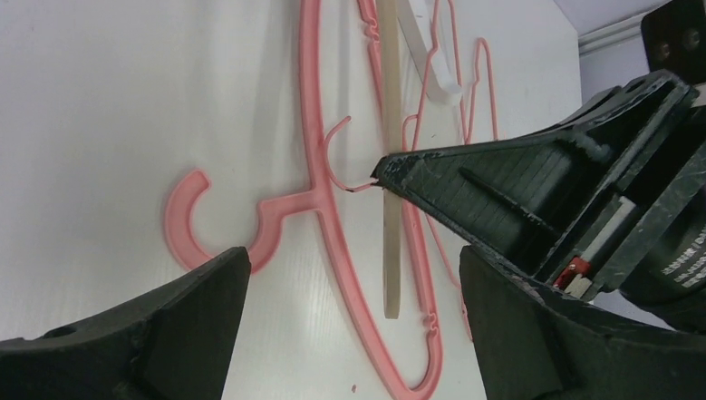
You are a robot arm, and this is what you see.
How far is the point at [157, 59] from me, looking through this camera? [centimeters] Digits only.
24.3

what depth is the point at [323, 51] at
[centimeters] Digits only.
33.5

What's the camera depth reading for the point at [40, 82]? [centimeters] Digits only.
20.2

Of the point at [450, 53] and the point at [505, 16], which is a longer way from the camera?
point at [505, 16]

